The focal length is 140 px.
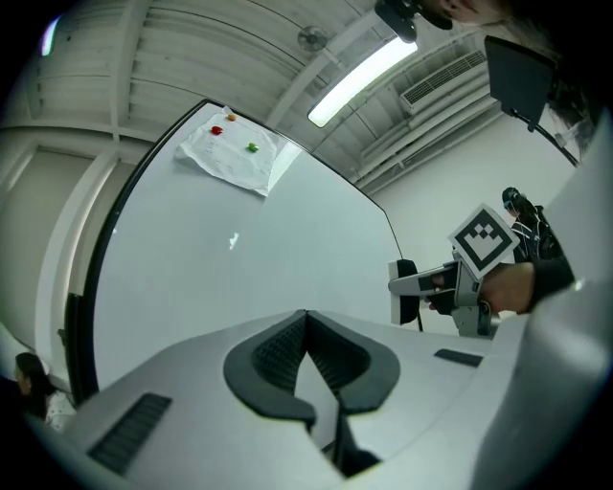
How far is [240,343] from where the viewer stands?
6.0 cm

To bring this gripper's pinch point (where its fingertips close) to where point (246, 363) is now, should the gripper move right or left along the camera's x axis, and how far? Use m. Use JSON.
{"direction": "left", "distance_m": 0.032}

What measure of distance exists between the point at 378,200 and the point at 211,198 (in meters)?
2.20

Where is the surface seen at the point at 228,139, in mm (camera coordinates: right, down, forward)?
(-192, -260, 287)

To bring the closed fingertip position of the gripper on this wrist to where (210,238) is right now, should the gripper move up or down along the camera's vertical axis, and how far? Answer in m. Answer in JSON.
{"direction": "up", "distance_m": 0.061}

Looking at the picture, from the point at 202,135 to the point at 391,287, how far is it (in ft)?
1.62

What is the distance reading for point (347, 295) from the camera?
34.7cm

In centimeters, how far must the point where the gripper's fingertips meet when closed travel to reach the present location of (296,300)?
15.1

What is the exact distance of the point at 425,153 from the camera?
4.573 ft

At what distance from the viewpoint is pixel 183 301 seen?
0.14 m

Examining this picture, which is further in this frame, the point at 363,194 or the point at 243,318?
the point at 363,194

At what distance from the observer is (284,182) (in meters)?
0.36

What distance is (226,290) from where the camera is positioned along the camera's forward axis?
0.604ft

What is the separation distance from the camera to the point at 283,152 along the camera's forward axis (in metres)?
0.42

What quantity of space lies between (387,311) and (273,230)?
1.610ft

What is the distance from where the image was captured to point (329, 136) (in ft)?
4.94

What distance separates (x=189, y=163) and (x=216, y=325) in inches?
11.05

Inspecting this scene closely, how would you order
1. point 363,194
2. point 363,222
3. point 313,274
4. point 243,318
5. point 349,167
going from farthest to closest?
point 349,167, point 363,194, point 363,222, point 313,274, point 243,318

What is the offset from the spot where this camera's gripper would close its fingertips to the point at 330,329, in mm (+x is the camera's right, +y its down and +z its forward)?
(7, -1, -30)

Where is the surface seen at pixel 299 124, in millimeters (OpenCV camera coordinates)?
(-74, -1334, 1347)

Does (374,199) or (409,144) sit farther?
(374,199)

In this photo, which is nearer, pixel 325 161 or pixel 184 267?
pixel 184 267

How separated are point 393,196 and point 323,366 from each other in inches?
87.07

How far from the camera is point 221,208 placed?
0.736 ft

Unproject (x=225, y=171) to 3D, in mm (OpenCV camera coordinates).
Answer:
(-162, -145, 252)

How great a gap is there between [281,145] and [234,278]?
1.470 ft

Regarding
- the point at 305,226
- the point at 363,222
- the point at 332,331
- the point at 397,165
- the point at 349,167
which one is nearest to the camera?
the point at 332,331
